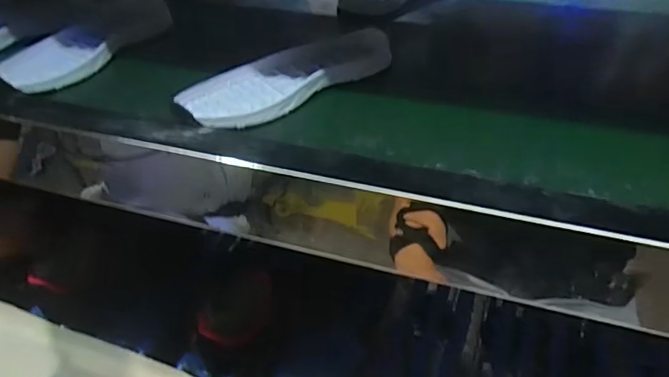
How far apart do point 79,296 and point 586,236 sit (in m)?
0.701

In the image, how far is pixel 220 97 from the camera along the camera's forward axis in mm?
567

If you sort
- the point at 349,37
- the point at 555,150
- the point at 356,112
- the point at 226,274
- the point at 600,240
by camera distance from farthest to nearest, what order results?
the point at 226,274, the point at 349,37, the point at 356,112, the point at 555,150, the point at 600,240

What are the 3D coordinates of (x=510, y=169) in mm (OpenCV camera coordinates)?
(154, -17, 464)

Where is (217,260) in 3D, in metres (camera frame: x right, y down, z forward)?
(-0.154, 0.095, 0.693)

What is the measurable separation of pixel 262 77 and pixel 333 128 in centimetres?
12.3

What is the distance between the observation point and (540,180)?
44.3 cm

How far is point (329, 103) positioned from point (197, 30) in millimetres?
265

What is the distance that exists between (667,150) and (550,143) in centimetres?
10.1

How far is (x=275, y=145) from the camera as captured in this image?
49.2cm

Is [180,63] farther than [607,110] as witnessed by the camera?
No

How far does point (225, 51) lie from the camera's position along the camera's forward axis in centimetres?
70.2

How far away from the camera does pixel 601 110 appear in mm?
907

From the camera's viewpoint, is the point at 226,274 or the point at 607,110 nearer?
the point at 226,274

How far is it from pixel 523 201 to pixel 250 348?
0.441m

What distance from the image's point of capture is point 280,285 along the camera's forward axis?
742mm

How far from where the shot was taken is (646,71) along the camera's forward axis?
34.48 inches

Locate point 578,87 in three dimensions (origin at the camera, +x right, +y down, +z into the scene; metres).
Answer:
(0.412, -0.170, 0.893)

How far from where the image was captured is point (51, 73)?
60.3cm

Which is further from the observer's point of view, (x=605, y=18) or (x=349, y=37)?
(x=605, y=18)

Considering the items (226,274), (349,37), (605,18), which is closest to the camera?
(349,37)

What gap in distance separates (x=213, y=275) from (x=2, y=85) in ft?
1.056

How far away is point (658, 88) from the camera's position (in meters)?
0.882
